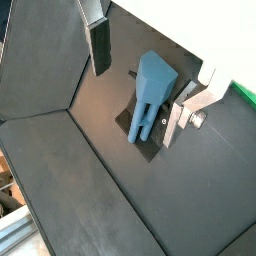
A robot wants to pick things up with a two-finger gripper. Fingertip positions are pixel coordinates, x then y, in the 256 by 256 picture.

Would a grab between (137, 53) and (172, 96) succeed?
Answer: Yes

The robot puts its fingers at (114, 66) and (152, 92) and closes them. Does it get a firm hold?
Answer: No

